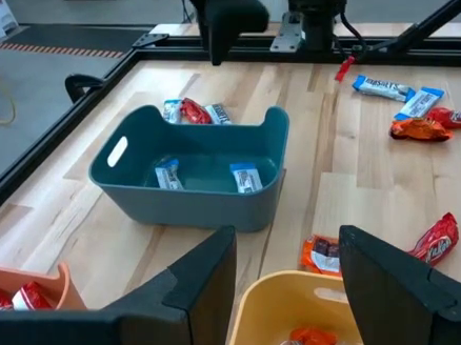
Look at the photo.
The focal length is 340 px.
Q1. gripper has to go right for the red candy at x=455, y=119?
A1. Yes.

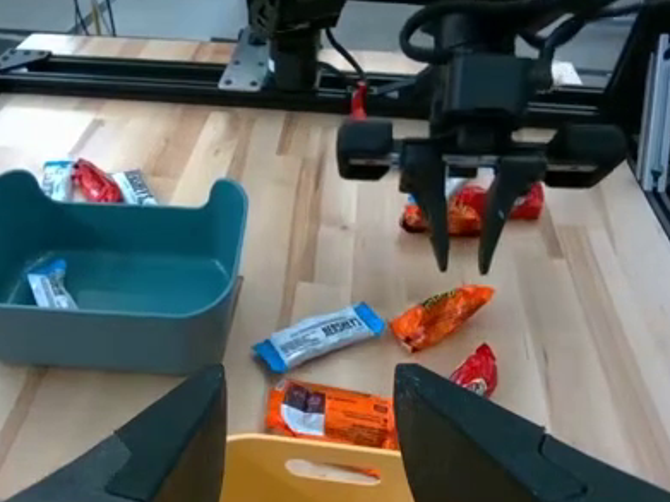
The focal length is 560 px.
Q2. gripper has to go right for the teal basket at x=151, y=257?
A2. No.

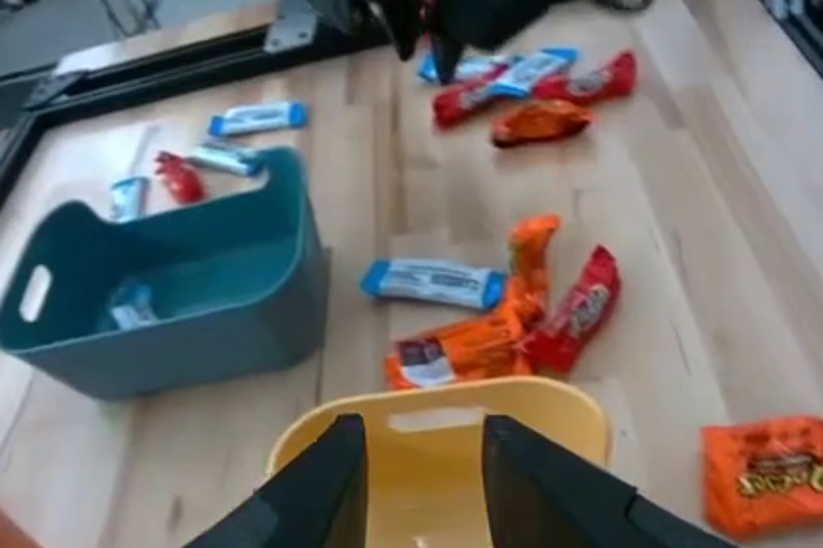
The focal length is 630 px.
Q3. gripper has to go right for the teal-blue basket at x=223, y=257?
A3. No.

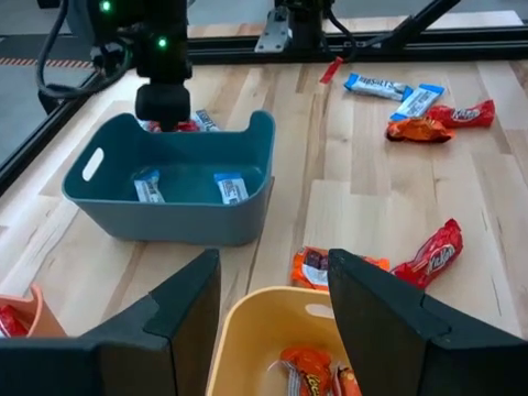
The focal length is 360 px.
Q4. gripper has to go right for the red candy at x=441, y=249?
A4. Yes.

